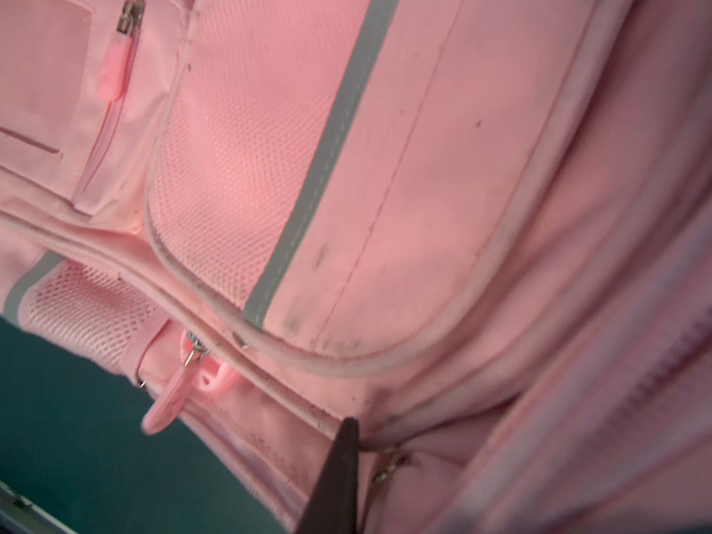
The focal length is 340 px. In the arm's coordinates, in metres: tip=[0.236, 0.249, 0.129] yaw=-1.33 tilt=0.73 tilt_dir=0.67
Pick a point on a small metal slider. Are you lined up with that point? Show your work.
Small metal slider: pixel (394, 463)
Spot straight below the gripper: (381, 442)
Error right in the image ≈ 0.007 m
Error up in the image ≈ -0.003 m
Image right, in the arm's axes = (cos(yaw), sin(yaw)) = (cos(-1.33), sin(-1.33)) = (0.238, -0.971)
Image up, in the arm's axes = (-sin(yaw), cos(yaw)) = (0.971, 0.238)
Move = error right × image right + error up × image up = 0.007 × (0.238, -0.971) + (-0.003) × (0.971, 0.238) = (-0.001, -0.008) m
Goal = tip + move = (0.236, 0.249) + (-0.001, -0.008) = (0.235, 0.241) m
Distance to move = √((-0.001)² + (-0.008)²) = 0.008 m
Lined up (within 0.02 m)? 0.008 < 0.02, so yes
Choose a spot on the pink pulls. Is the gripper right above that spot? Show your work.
Pink pulls: pixel (171, 403)
Spot straight below the gripper: (381, 442)
Error right in the image ≈ -0.096 m
Error up in the image ≈ 0.001 m
Image right, in the arm's axes = (cos(yaw), sin(yaw)) = (cos(-1.33), sin(-1.33)) = (0.238, -0.971)
Image up, in the arm's axes = (-sin(yaw), cos(yaw)) = (0.971, 0.238)
Move = error right × image right + error up × image up = -0.096 × (0.238, -0.971) + 0.001 × (0.971, 0.238) = (-0.022, 0.093) m
Goal = tip + move = (0.236, 0.249) + (-0.022, 0.093) = (0.214, 0.342) m
Distance to move = √((-0.022)² + 0.093²) = 0.096 m
Lined up (within 0.02 m)? 0.096 ≥ 0.02, so no
